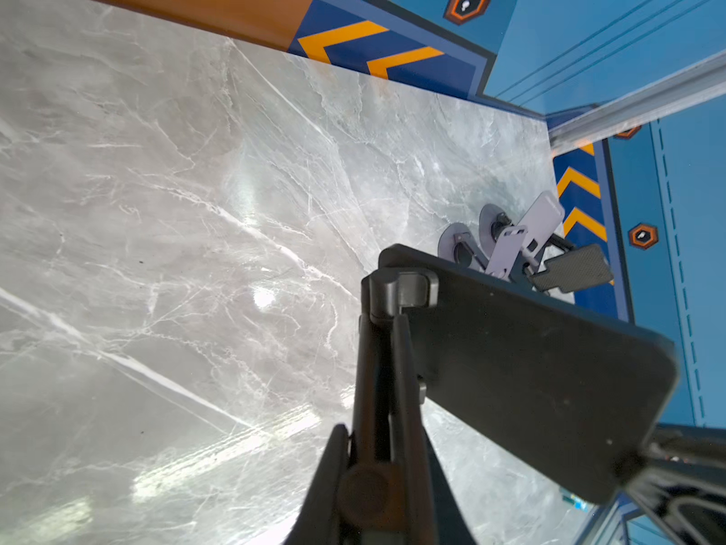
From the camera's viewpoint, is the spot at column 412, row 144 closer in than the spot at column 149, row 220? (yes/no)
no
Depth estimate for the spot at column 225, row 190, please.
10.1 inches
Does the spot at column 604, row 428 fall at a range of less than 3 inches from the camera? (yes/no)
no
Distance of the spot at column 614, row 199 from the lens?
22.4 inches
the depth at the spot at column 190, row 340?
9.3 inches
